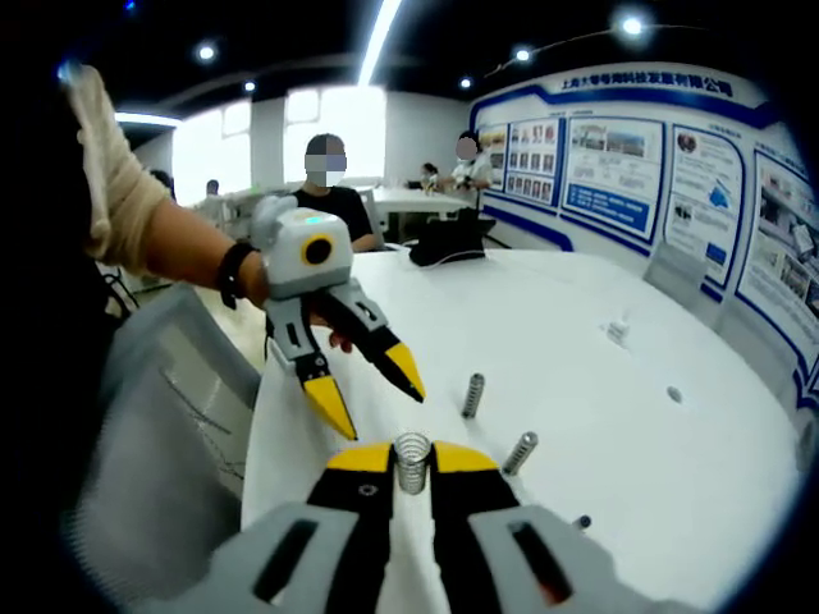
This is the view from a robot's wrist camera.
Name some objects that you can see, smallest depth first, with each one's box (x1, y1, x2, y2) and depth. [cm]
- black wristband: [216, 242, 256, 310]; 23.4 cm
- small white plastic object: [607, 319, 630, 347]; 38.4 cm
- black bag: [410, 209, 495, 266]; 68.4 cm
- grey mesh chair: [360, 189, 386, 251]; 138.8 cm
- blue white wall poster: [504, 119, 561, 207]; 265.6 cm
- blue white wall poster: [479, 124, 507, 191]; 334.1 cm

